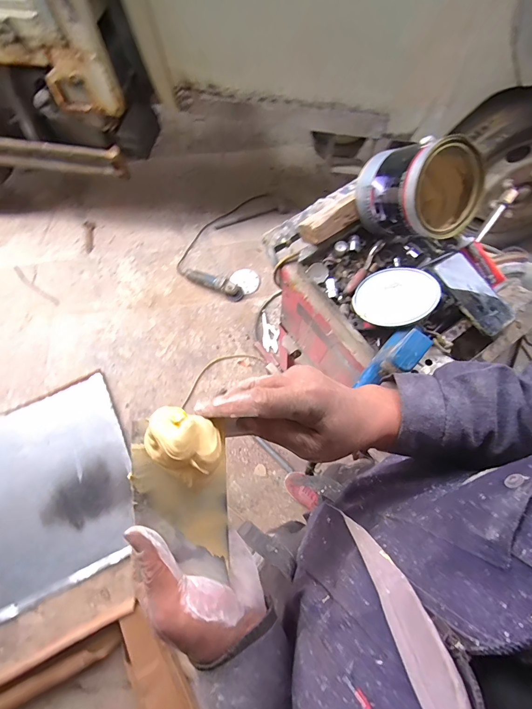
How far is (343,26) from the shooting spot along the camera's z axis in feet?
3.672

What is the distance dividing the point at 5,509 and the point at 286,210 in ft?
6.173

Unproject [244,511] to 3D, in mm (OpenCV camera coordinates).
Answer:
(-85, 625, 1396)

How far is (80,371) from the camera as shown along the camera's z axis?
62.05 inches

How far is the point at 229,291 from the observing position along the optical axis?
5.355ft

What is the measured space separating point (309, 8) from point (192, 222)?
1.019 m

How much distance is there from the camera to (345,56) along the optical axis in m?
1.180

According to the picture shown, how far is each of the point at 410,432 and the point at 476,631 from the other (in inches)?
6.54

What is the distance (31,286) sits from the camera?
5.713ft

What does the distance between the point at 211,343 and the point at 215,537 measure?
4.445 feet

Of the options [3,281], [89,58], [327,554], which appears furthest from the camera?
[3,281]

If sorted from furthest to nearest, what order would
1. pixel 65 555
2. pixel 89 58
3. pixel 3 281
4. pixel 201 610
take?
pixel 3 281 > pixel 65 555 > pixel 89 58 > pixel 201 610

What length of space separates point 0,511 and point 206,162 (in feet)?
6.306

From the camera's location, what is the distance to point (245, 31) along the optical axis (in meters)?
1.243

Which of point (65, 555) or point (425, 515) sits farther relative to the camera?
point (65, 555)

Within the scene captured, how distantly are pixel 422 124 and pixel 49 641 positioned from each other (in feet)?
7.435

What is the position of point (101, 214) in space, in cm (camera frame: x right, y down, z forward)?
(-91.8, -77.8, 195.2)

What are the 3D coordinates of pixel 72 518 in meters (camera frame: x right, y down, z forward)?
(-0.777, 0.661, 1.410)

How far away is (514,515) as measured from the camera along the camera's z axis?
0.210 meters

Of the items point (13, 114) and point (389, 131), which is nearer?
point (389, 131)

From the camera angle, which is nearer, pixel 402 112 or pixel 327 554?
pixel 327 554

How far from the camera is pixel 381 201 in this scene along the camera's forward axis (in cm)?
63.9

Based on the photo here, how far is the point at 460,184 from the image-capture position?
65.2cm
